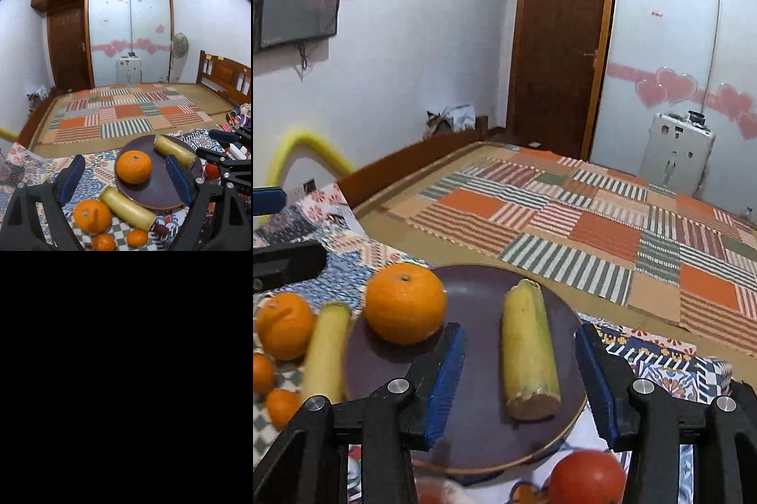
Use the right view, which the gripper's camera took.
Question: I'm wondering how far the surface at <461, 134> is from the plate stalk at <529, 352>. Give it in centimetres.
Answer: Roughly 115.9 centimetres in a straight line.

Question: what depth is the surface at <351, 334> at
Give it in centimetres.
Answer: 20.7 centimetres, roughly.

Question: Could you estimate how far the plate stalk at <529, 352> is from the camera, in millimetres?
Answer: Roughly 183 millimetres.

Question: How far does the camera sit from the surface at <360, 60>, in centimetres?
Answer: The surface at <360, 60> sits about 110.4 centimetres away.

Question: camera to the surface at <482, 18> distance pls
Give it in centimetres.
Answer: Close to 179.3 centimetres.

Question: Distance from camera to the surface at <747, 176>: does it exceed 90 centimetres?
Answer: Yep.

